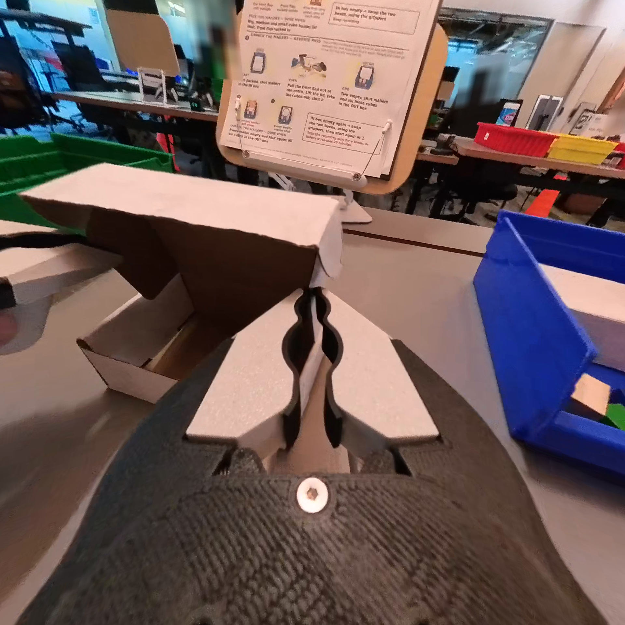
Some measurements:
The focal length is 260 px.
[INFO] point (413, 75) depth value (cm): 38
[INFO] point (409, 316) depth value (cm): 32
[INFO] point (105, 434) depth value (cm): 18
[INFO] point (62, 487) depth value (cm): 16
[INFO] point (556, 365) depth value (cm): 17
[INFO] point (2, 359) depth value (cm): 22
[INFO] point (72, 259) distance to camera (cm): 14
